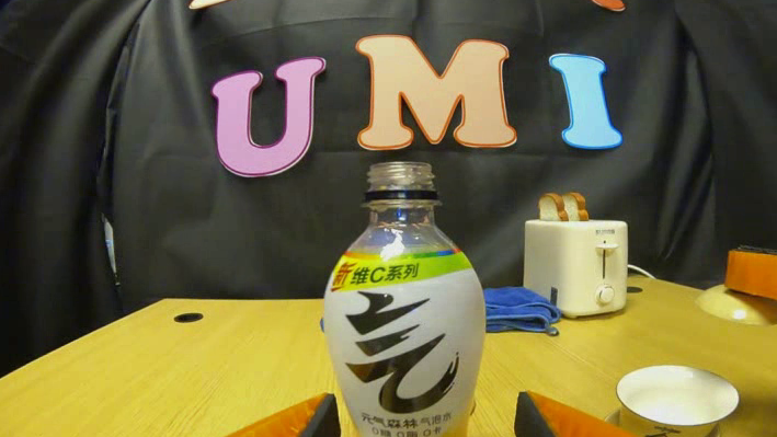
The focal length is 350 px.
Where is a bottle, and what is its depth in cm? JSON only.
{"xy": [406, 360], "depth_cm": 11.2}
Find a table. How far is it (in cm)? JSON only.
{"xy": [168, 371], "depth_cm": 30.3}
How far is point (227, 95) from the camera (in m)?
0.645
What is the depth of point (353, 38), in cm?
66.3
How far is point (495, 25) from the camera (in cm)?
69.6
